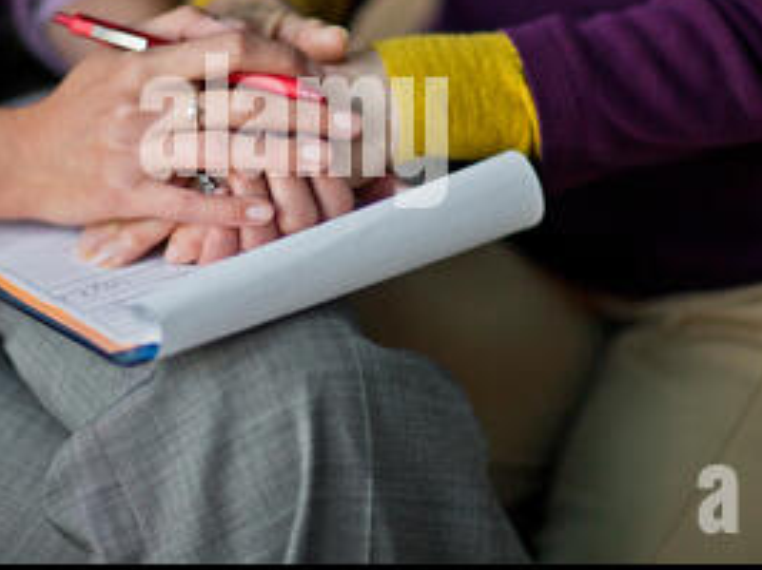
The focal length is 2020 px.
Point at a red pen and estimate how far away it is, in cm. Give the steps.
Location: (152, 41)
Edges: (55, 15), (323, 101)
Size in pixels = √((323 − 55)² + (101 − 15)²) = 281 px
True size ≈ 13.9 cm
Distance = focal length × true size / size in pixels = 2020 × 13.9 / 281 = 99.9 cm
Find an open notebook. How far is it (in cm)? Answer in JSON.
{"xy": [238, 280], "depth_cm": 86.7}
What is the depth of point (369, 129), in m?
0.99
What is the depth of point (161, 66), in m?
0.98
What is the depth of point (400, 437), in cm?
91.2
